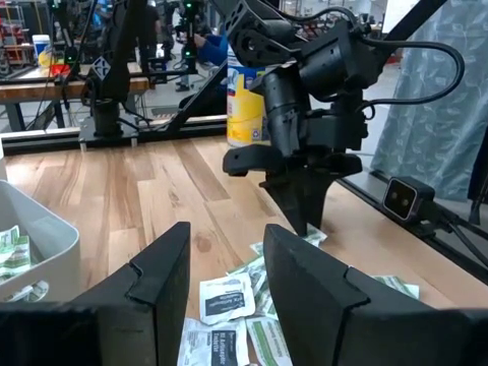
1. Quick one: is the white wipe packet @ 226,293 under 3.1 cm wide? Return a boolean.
false
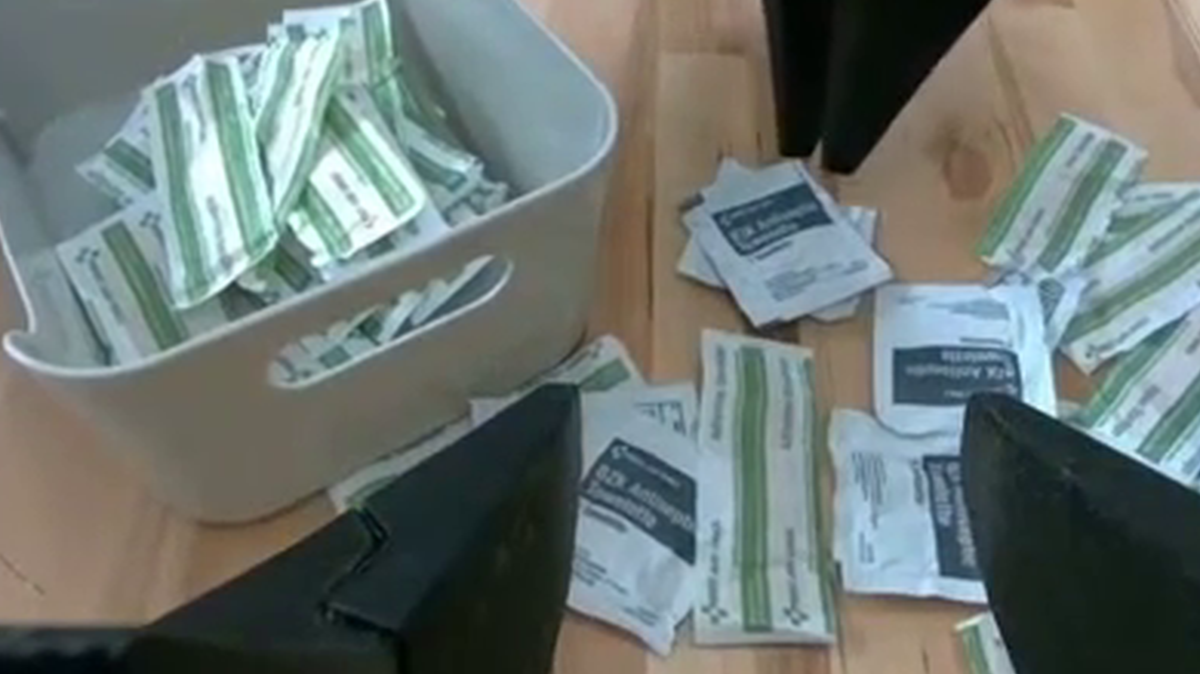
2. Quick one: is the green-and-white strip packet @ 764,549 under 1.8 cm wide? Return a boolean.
false
